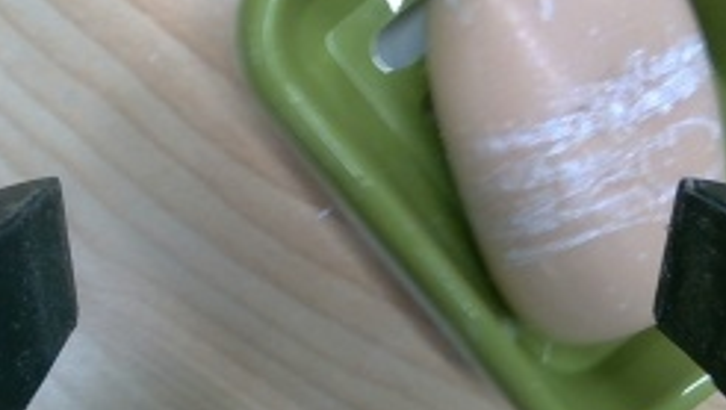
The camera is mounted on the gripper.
Q: For this photo, is the spot at column 39, row 373 or the spot at column 500, row 337 closer to the camera?
A: When the spot at column 39, row 373 and the spot at column 500, row 337 are compared by distance to the camera, the closer is the spot at column 39, row 373.
Q: How far away from the viewer does the spot at column 562, row 143 sit? (Unit: m)
A: The estimated depth of the spot at column 562, row 143 from the camera is 0.123 m.
Q: How much further away from here is the spot at column 326, row 340 than the spot at column 470, row 337? (Unit: m)
A: Depth-wise, the spot at column 326, row 340 exceeds the spot at column 470, row 337 by 0.032 m.
Q: From this vantage point, how far off is the spot at column 697, row 240? (Unit: m)
A: The spot at column 697, row 240 lies at roughly 0.085 m from the camera.
Q: What's the length of the vector from the spot at column 326, row 340 to the spot at column 697, row 240? (Unit: m)
A: The distance of the spot at column 326, row 340 from the spot at column 697, row 240 is about 0.100 m.
Q: How far does the spot at column 500, row 337 sit from the spot at column 39, row 373? (Unit: m)
A: The Euclidean distance from the spot at column 39, row 373 to the spot at column 500, row 337 measures 0.087 m.
Q: How far are the spot at column 562, row 143 and the spot at column 470, row 337 from each other? (Unit: m)
A: The vector from the spot at column 562, row 143 to the spot at column 470, row 337 has a length of 0.043 m.
Q: Distance of the spot at column 19, row 296 from the lens? (Unit: m)
A: From the look of it, the spot at column 19, row 296 is 0.075 m from the camera.
